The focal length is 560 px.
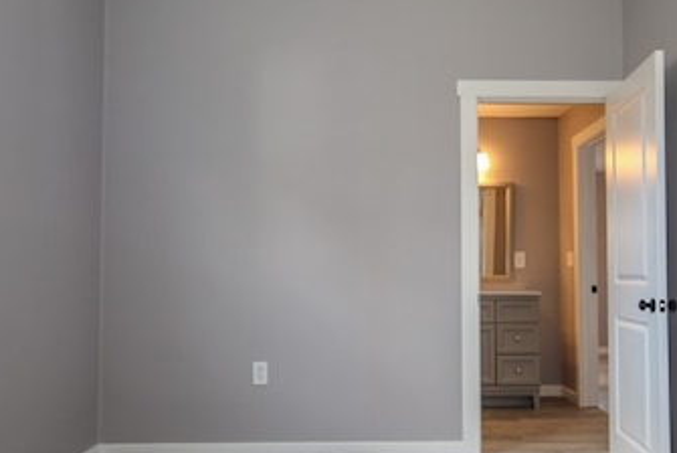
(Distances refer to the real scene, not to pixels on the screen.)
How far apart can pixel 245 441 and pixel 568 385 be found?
2774 millimetres

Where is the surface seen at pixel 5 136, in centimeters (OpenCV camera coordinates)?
(-123, -33, 223)

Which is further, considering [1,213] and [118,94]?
[118,94]

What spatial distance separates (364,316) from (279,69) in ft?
4.45

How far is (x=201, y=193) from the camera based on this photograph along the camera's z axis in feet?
9.80

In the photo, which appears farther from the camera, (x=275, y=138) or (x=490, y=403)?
(x=490, y=403)

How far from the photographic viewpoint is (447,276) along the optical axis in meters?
2.90

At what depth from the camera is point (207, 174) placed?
2993 mm

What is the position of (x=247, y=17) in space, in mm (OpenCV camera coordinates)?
(-461, -1081, 3061)

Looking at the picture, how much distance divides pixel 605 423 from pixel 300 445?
2055 mm

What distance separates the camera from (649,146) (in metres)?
2.32

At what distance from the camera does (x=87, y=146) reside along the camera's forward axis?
288 centimetres

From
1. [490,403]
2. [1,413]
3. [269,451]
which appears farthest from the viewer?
[490,403]

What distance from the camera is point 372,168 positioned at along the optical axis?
296 cm

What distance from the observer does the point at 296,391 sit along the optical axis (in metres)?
2.88

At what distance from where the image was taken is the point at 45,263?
247 centimetres

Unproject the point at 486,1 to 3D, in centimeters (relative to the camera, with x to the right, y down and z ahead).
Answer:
(79, -119, 302)

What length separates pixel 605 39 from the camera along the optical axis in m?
2.98

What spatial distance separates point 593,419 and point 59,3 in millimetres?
3854

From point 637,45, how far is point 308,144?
1739 millimetres

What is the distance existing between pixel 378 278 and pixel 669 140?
1.50 metres

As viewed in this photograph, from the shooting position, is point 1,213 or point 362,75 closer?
point 1,213

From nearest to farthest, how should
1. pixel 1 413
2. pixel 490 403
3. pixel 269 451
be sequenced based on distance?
pixel 1 413 → pixel 269 451 → pixel 490 403
